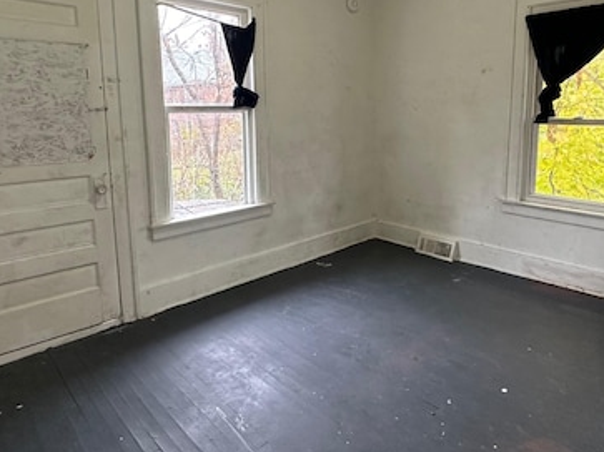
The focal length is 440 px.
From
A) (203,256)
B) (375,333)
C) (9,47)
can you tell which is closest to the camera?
(9,47)

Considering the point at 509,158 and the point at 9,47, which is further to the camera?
the point at 509,158

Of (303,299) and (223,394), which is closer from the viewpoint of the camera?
(223,394)

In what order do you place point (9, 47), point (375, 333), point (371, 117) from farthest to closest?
1. point (371, 117)
2. point (375, 333)
3. point (9, 47)

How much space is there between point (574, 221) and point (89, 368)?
3.34 metres

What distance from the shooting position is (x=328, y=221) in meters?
4.25

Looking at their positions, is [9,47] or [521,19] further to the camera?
[521,19]

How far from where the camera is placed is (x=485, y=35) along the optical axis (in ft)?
11.2

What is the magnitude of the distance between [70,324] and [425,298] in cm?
231

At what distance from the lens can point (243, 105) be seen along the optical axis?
3310 millimetres

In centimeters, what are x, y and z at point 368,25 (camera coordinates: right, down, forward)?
(67, -201, 415)

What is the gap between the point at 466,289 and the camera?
338 centimetres

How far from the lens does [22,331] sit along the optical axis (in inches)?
105

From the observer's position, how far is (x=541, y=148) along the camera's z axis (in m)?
3.37

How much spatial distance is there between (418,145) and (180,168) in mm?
2220

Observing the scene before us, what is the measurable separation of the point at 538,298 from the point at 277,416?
6.98 ft

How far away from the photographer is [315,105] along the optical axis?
3853mm

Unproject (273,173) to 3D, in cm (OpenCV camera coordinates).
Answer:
(-22, -46, 369)

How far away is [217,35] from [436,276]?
2562 millimetres

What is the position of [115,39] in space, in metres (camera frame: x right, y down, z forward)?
(-1.13, -1.16, 2.65)

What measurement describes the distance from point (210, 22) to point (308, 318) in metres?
2.21

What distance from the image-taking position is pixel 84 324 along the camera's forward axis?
2887mm

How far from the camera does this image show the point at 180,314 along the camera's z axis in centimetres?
315
